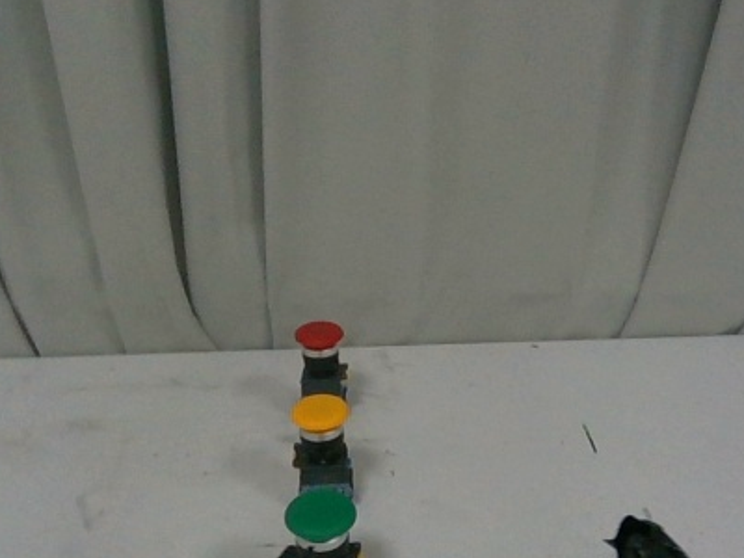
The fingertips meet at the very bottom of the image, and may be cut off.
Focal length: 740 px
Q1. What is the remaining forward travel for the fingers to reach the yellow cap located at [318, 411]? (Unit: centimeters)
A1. Approx. 33.2 cm

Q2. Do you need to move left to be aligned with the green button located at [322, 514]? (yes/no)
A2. Yes

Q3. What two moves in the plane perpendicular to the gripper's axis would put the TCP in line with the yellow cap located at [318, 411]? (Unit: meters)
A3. Left by 0.043 m, down by 0.184 m

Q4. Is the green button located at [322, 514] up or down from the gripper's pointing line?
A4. Down

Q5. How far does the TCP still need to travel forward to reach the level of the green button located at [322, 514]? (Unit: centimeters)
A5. Approx. 23.3 cm

